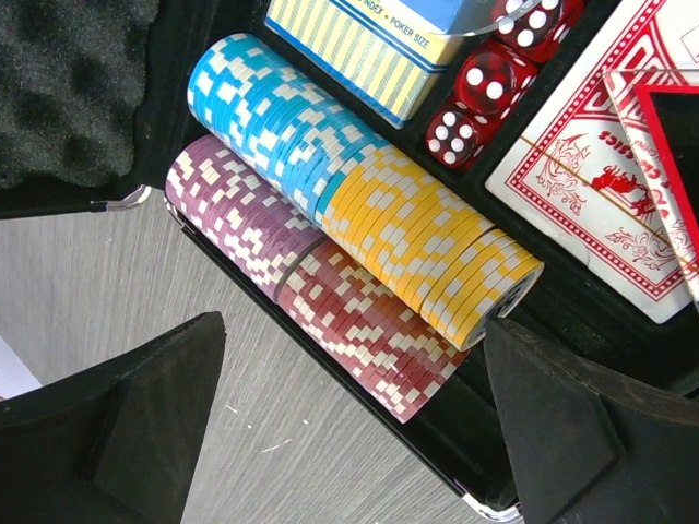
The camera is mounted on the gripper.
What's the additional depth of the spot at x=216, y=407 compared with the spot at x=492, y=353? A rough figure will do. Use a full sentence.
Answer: The extra depth of the spot at x=216, y=407 over the spot at x=492, y=353 is 19 cm.
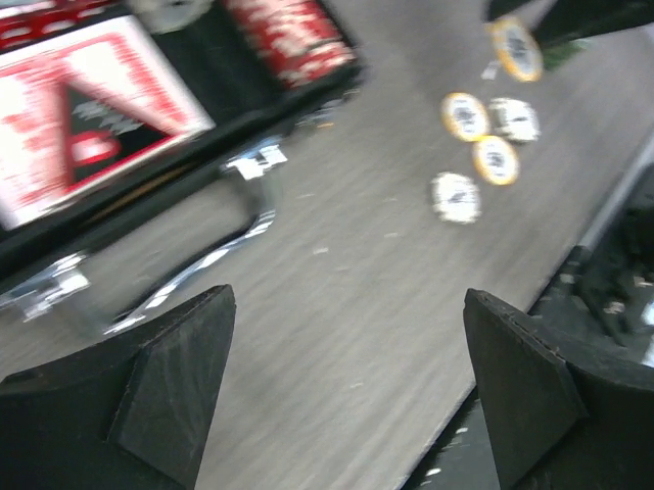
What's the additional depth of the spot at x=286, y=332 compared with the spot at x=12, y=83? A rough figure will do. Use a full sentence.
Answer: The extra depth of the spot at x=286, y=332 over the spot at x=12, y=83 is 5 cm.
